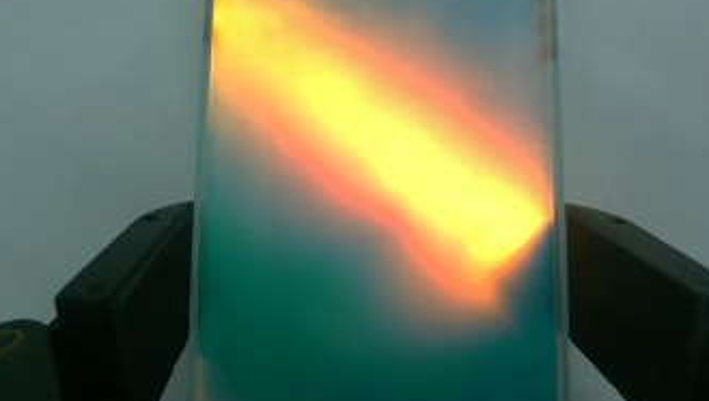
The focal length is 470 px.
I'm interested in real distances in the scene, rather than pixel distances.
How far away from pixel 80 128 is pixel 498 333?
0.367 ft

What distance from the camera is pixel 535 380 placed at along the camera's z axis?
0.078 metres

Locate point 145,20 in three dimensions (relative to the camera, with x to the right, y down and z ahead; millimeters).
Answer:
(-57, -49, 126)

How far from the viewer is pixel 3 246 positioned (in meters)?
0.113

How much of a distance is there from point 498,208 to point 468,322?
2.0 cm

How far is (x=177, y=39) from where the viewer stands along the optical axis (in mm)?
125

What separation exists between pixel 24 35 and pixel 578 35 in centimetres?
15.0

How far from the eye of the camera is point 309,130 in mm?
83

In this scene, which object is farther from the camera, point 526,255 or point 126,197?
point 126,197

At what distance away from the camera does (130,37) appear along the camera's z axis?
12.5 centimetres

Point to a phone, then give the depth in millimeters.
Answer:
(376,218), 80 millimeters

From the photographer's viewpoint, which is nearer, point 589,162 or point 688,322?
point 688,322

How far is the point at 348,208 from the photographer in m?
0.080

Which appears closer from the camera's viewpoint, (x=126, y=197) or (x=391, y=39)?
(x=391, y=39)

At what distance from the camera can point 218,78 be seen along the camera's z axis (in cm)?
8.5

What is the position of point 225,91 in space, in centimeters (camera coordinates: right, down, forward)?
(-2.4, -2.0, 8.4)

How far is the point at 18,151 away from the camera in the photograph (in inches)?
4.63
